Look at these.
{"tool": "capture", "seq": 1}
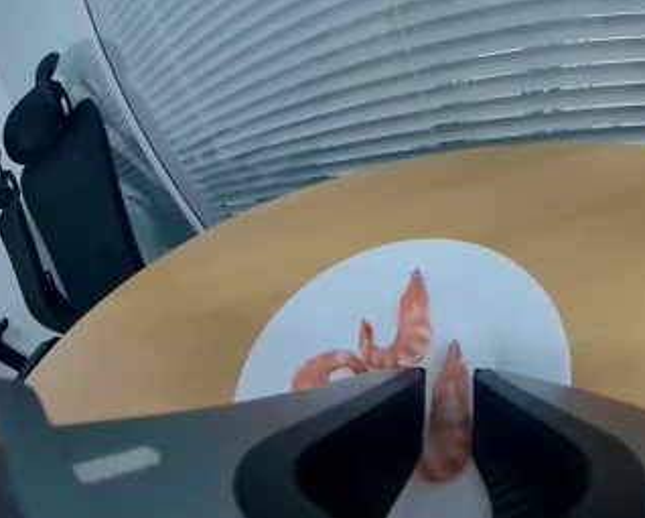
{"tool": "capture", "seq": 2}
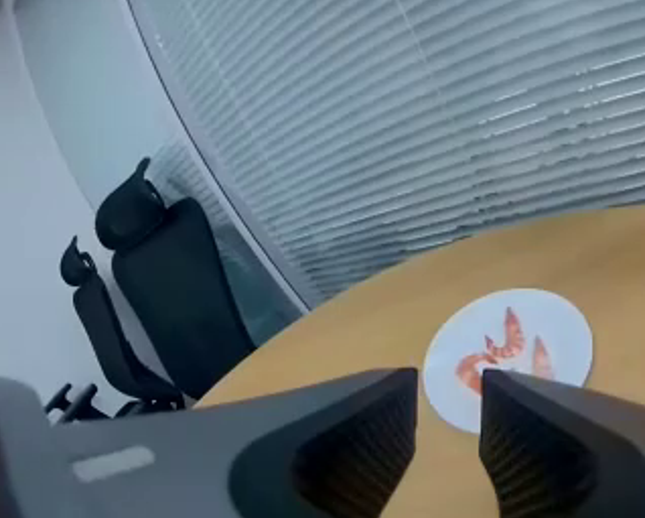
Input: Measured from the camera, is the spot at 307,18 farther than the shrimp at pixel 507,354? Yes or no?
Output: Yes.
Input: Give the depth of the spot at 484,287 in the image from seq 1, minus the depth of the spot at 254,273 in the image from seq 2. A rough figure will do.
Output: -720 mm.
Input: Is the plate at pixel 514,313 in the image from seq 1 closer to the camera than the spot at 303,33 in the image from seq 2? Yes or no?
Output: Yes.
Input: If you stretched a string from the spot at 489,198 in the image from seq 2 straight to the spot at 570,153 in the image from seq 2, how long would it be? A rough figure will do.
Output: 138 mm.
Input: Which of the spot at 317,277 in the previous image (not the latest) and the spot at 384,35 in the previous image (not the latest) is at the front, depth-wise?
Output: The spot at 317,277 in the previous image (not the latest).
